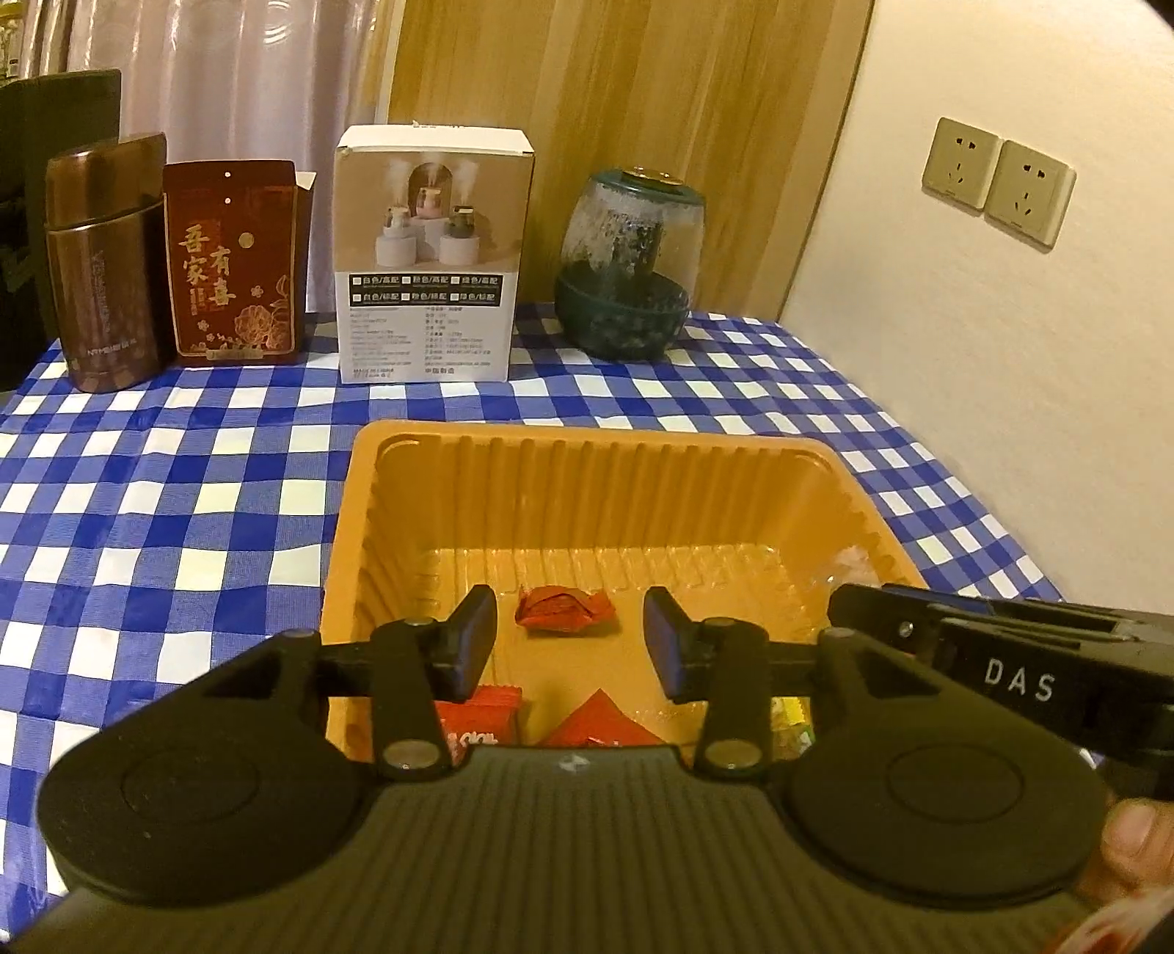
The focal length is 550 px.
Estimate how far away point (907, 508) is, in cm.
39.9
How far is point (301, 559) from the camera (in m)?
0.259
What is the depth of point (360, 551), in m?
0.197
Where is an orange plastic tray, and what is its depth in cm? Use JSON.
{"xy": [588, 434], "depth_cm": 28.2}
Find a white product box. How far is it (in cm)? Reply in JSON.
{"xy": [434, 257], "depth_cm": 35.2}
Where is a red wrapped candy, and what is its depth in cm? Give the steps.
Pixel: (562, 610)
Edge pixels: (564, 636), (566, 587)
Apparent size = √((566 − 564)² + (636 − 587)²) = 49 px
True size ≈ 2.3 cm
Distance = focal length × true size / apparent size = 550 × 2.3 / 49 = 25.8 cm
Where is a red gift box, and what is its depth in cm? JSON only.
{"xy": [232, 265], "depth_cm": 32.9}
